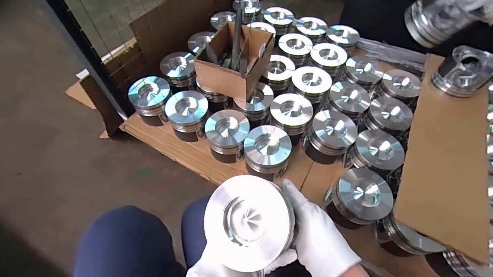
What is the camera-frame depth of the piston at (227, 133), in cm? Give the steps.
Opposite edges: (226, 109), (226, 163)
True size across the view ≈ 14.5 cm
Size in the image = 163 - 109 = 54 px
Focal length ≈ 230 px
Depth = focal length * true size / size in the image = 230 * 14.5 / 54 = 61.8 cm
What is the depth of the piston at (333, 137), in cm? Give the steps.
Opposite edges: (342, 113), (317, 162)
True size across the view ≈ 15.0 cm
Size in the image = sqrt((342 - 317)^2 + (162 - 113)^2) = 55 px
Depth = focal length * true size / size in the image = 230 * 15.0 / 55 = 62.7 cm
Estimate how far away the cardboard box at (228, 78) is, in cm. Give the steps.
Opposite edges: (245, 24), (220, 93)
True size across the view ≈ 20.9 cm
Size in the image = sqrt((245 - 220)^2 + (93 - 24)^2) = 73 px
Depth = focal length * true size / size in the image = 230 * 20.9 / 73 = 65.8 cm
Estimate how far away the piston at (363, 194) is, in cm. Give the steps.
Opposite edges: (325, 200), (393, 200)
True size across the view ≈ 15.6 cm
Size in the image = 393 - 325 = 68 px
Depth = focal length * true size / size in the image = 230 * 15.6 / 68 = 52.8 cm
